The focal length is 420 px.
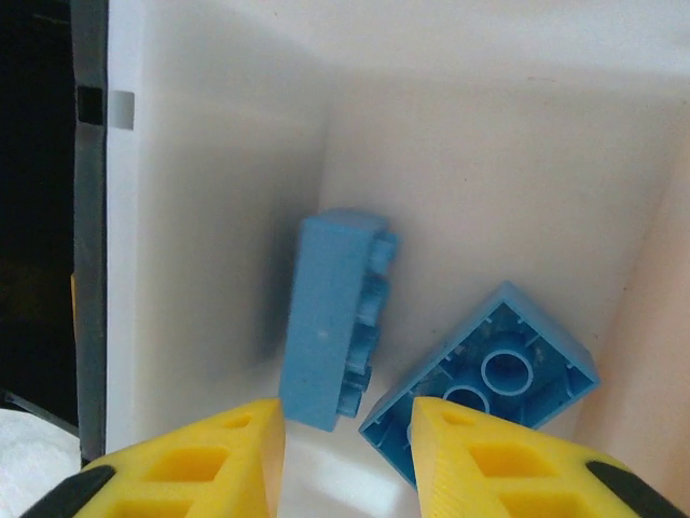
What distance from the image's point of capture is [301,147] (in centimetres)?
13.3

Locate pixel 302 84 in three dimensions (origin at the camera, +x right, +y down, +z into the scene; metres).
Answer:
(-0.011, -0.053, 0.126)

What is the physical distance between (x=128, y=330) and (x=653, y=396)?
5.45 inches

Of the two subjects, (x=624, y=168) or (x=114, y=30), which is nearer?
(x=114, y=30)

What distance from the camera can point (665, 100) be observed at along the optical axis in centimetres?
10.5

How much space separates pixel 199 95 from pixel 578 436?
0.143 metres

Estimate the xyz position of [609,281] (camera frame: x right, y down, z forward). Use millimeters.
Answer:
(75, 6, 117)

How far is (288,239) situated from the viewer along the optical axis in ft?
0.463

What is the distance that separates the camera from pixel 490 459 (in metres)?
0.071

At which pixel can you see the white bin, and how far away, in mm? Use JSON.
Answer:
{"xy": [485, 130], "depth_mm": 123}

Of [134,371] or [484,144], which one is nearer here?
[134,371]

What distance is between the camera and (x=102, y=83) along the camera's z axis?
0.080m

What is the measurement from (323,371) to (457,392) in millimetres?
39

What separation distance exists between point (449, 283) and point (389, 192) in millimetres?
35

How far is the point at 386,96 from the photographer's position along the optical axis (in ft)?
0.437

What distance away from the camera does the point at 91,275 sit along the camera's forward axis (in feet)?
0.300

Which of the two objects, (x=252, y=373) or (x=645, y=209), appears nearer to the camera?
(x=645, y=209)

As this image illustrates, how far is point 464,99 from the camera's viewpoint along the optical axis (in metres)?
0.124
